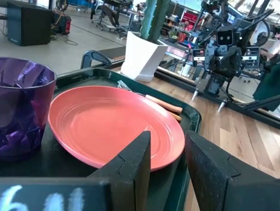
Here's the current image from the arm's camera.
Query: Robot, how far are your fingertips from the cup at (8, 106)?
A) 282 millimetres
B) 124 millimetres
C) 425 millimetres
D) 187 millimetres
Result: D)
